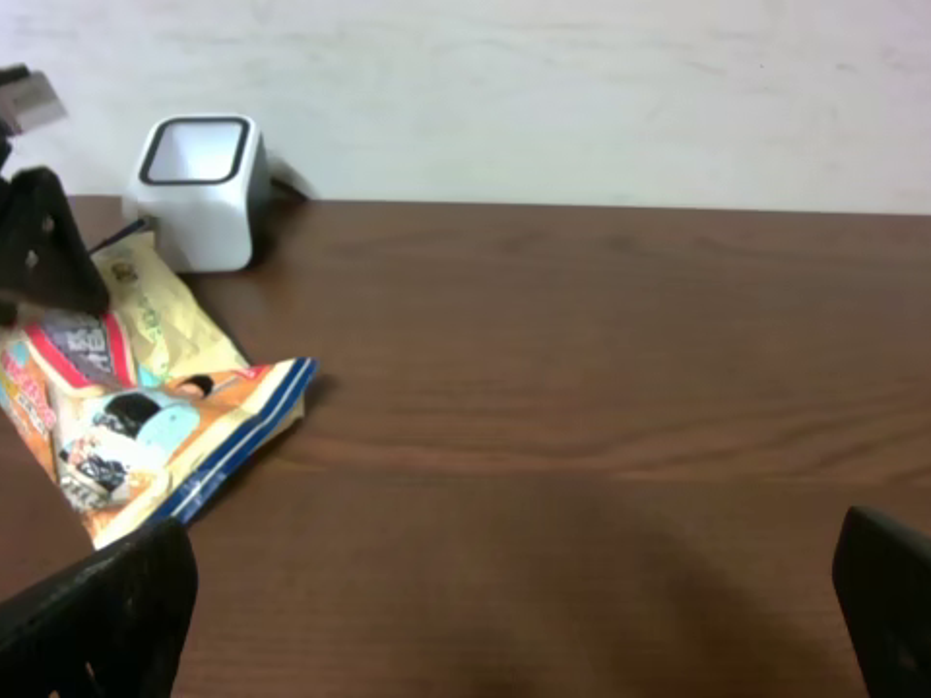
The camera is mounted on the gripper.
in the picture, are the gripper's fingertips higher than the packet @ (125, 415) No.
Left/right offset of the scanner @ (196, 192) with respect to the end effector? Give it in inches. Left 9 inches.
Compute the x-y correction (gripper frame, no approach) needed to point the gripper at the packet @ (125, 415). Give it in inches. Left 7 inches and down 3 inches.
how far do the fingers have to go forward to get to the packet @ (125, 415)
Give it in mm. 169 millimetres.
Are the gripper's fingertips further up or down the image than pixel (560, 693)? Up.
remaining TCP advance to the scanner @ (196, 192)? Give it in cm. 37 centimetres.
